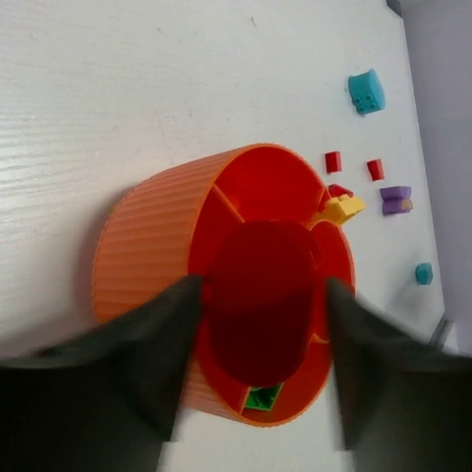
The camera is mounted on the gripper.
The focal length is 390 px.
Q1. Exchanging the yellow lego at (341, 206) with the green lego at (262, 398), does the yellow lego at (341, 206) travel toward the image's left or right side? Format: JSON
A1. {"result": "left"}

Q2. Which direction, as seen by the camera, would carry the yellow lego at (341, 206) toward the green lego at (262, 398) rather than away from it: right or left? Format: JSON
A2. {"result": "left"}

